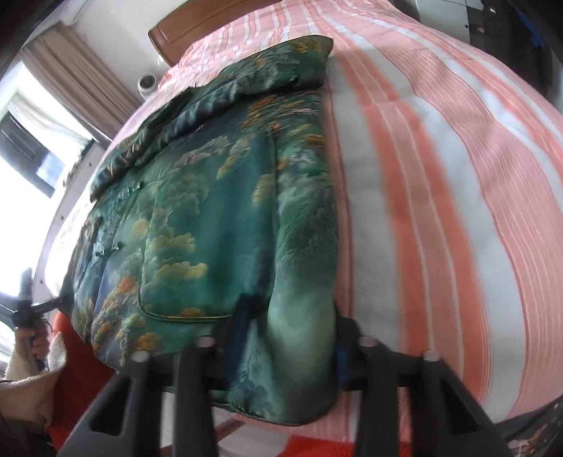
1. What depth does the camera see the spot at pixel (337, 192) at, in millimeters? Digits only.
146
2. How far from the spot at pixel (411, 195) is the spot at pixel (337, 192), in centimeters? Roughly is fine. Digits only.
5
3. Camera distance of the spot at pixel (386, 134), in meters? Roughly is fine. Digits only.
0.15
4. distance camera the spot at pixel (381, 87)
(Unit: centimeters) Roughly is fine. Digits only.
19
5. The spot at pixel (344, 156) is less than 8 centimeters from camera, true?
no
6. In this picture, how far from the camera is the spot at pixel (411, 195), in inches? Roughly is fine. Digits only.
5
